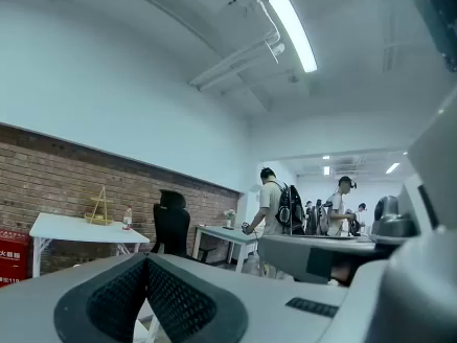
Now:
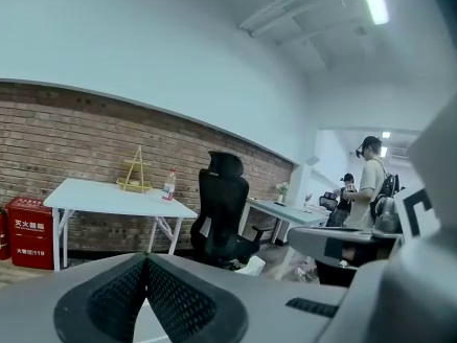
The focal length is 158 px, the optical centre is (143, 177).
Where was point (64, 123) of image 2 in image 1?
[40, 165]
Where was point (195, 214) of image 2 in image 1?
[150, 241]
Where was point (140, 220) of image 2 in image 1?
[105, 248]
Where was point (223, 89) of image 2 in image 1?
[172, 138]
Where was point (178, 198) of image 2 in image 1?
[136, 228]
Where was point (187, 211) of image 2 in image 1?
[144, 239]
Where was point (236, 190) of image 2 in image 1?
[182, 221]
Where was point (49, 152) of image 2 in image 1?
[25, 189]
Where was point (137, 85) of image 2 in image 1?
[103, 136]
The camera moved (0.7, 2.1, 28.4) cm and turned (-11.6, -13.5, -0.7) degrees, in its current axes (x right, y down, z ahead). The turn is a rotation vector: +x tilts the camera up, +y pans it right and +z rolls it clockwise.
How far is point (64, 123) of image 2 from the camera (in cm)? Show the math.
Match in image 1: (40, 165)
Lens distortion: too large to triangulate
Depth by eye ~ 110.4 cm
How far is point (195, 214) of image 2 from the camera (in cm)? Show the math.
Match in image 1: (150, 241)
Lens distortion: small
With the camera's turn undone = (150, 241) rotated by (11.6, 13.5, 0.7) degrees = (186, 208)
Parallax in x = 186 - 195 = -9 px, too small to triangulate
Depth by eye ~ 86.9 cm
